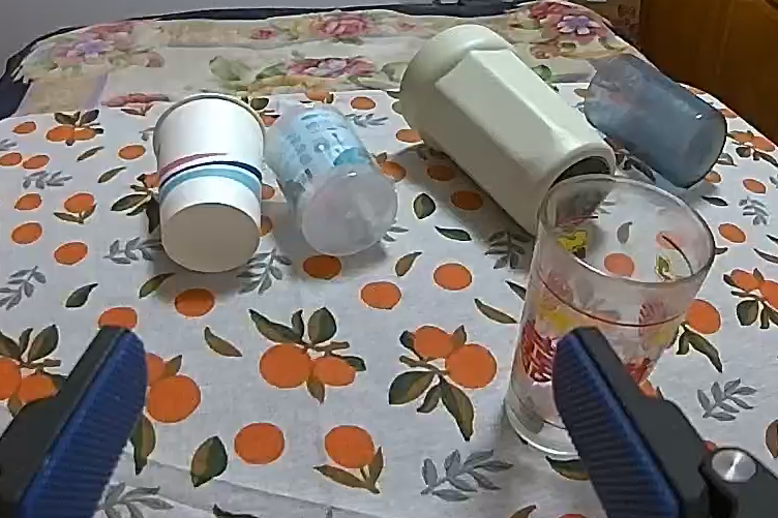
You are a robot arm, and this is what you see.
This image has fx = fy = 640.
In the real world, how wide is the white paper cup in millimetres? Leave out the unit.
55
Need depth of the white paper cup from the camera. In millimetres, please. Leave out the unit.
337
